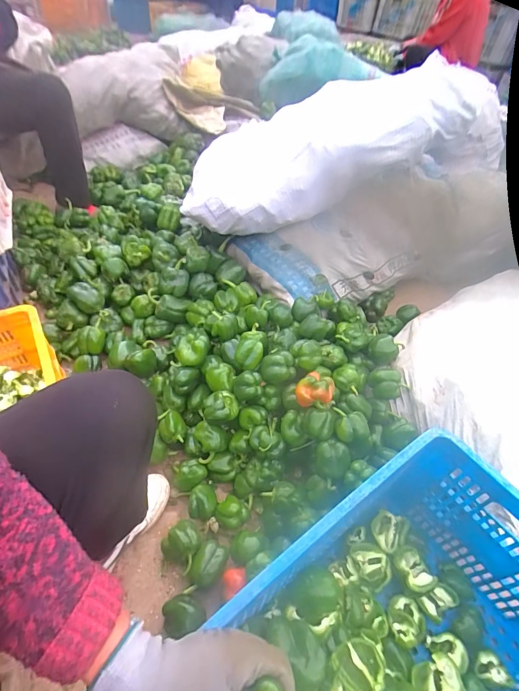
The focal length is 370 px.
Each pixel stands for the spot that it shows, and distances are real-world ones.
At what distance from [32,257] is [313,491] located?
1.112m

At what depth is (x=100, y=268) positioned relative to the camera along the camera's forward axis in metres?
1.053

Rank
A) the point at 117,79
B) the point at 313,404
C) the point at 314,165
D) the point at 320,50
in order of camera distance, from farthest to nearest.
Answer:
the point at 320,50 > the point at 117,79 > the point at 314,165 > the point at 313,404

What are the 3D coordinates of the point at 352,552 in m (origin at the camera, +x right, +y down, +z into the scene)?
(0.168, 0.377, 0.667)

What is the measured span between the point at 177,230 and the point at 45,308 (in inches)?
17.93

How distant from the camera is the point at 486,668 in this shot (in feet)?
1.924

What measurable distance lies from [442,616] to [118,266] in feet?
3.590

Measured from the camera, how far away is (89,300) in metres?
0.970

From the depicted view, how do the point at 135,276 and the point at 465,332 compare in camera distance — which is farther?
the point at 135,276

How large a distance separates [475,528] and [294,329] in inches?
21.01

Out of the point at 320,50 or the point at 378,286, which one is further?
the point at 320,50

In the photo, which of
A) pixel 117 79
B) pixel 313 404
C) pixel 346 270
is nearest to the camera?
pixel 313 404

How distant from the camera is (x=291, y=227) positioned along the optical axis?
1032mm

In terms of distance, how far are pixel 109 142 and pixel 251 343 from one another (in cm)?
133.9

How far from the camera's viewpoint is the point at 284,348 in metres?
0.807

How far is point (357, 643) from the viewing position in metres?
0.554

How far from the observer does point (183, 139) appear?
1.588 metres

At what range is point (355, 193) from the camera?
3.318 feet

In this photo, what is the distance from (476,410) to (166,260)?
843 mm

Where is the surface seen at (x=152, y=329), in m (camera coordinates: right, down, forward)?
(-0.291, -0.042, 1.001)

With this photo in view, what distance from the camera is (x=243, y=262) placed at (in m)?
1.093

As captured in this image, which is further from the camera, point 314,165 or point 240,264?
point 240,264

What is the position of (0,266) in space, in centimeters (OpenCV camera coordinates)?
(-72.0, -21.8, 101.9)
